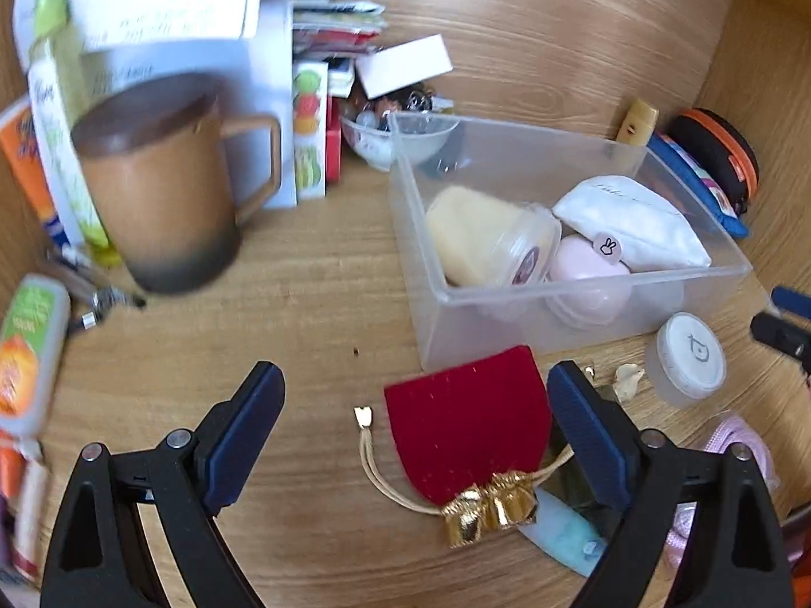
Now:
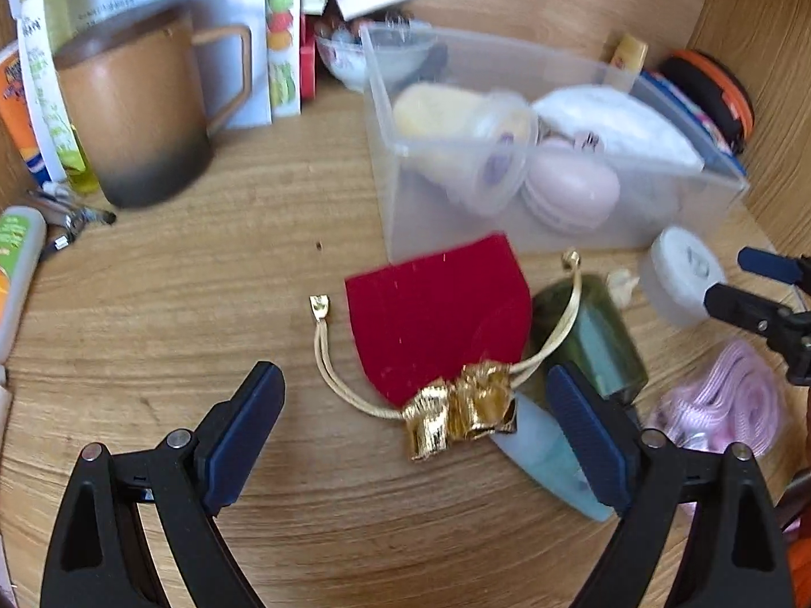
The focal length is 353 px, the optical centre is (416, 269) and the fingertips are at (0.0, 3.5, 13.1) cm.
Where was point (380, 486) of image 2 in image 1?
[422, 564]
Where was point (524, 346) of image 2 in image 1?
[543, 452]
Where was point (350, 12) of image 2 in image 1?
[375, 93]
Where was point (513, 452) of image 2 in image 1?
[532, 536]
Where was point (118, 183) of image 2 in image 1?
[148, 274]
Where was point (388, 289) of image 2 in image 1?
[424, 399]
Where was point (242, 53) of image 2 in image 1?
[271, 145]
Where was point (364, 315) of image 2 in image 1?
[403, 422]
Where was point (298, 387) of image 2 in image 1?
[347, 486]
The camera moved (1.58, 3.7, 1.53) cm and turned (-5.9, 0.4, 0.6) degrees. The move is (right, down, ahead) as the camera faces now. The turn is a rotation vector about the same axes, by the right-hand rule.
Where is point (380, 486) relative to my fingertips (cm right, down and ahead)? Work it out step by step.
In image 1: (422, 564)
Lens distortion: too large to triangulate
Estimated depth: about 11.1 cm
Right of the camera: about -1.3 cm
Down from the camera: about 7.9 cm
From the fingertips = (right, down, depth) - fingertips = (-1.3, 7.9, 11.1) - (0.0, 3.5, 13.1) = (-1.3, 4.4, -2.0) cm
Between the fingers? no
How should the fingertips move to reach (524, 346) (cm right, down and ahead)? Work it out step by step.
In image 1: (543, 452)
Lens distortion: too large to triangulate
Estimated depth: about 12.8 cm
Right of the camera: about 4.1 cm
Down from the camera: about 2.9 cm
From the fingertips = (right, down, depth) - fingertips = (4.1, 2.9, 12.8) - (0.0, 3.5, 13.1) = (4.1, -0.6, -0.3) cm
Between the fingers? maybe
